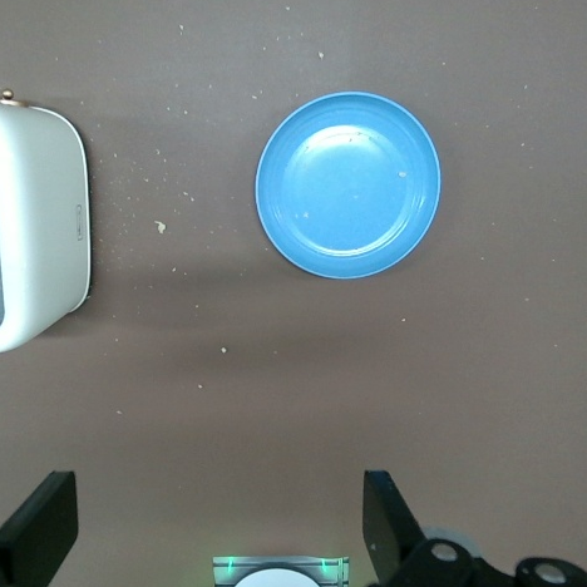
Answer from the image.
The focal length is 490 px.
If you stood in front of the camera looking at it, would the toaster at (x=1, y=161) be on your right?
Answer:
yes
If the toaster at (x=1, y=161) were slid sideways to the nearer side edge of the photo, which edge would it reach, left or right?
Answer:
left
